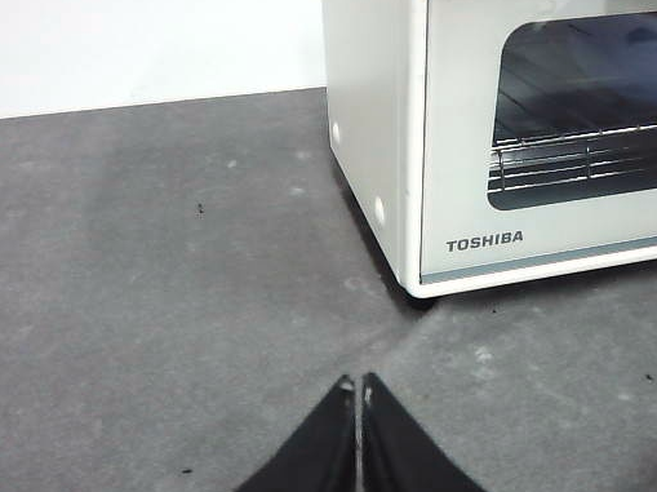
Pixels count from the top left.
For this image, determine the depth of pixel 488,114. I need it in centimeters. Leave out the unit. 26.2
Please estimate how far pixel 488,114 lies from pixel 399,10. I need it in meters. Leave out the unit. 0.061
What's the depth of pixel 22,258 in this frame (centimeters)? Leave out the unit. 41.8
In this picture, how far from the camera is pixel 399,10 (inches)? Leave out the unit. 9.5
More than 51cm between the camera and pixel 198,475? No
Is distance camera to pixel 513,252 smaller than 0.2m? No
